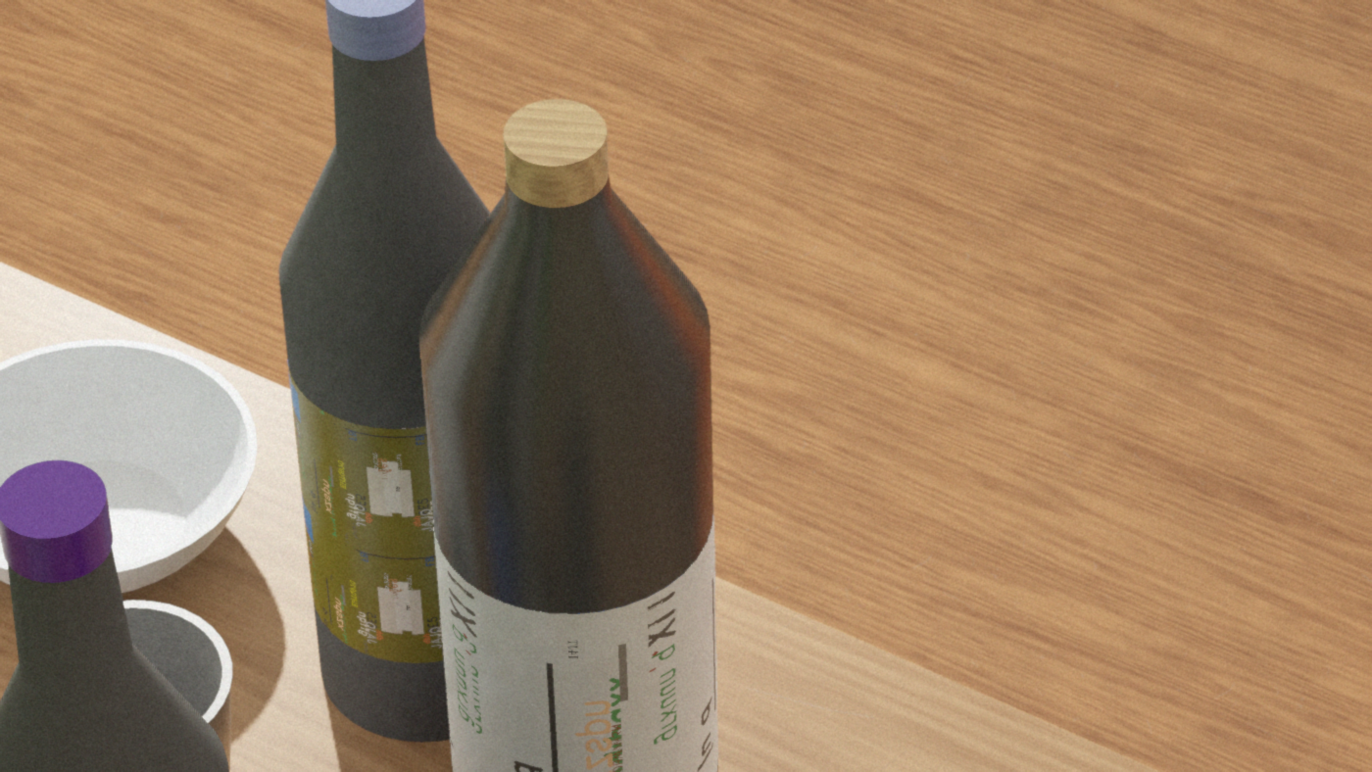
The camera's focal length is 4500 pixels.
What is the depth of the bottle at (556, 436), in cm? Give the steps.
True size ≈ 8.6 cm
Opposite edges: (427, 439), (711, 433)
Apparent size = √((711 − 427)² + (439 − 433)²) = 284 px
Distance = focal length × true size ÷ apparent size = 4500 × 8.6 ÷ 284 = 136.3 cm
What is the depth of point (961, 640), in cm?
271.9
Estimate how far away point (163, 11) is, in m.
3.174
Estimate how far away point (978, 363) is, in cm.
289.6
